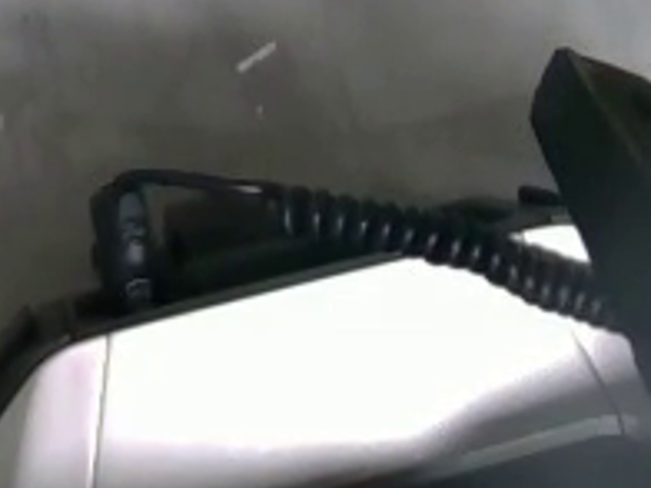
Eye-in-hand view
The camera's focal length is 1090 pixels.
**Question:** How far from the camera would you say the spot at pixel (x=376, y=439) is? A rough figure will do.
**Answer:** 47cm

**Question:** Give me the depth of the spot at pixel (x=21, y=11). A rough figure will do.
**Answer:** 61cm

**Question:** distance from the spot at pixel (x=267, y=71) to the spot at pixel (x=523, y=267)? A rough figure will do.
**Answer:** 26cm

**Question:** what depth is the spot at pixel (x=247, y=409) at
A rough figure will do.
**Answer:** 44cm

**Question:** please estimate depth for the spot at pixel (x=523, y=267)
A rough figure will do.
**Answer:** 46cm

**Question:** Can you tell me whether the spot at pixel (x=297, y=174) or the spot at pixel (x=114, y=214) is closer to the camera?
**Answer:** the spot at pixel (x=114, y=214)

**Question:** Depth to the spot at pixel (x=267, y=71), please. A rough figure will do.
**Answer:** 66cm

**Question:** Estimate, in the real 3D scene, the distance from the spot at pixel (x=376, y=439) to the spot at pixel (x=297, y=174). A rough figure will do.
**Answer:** 25cm

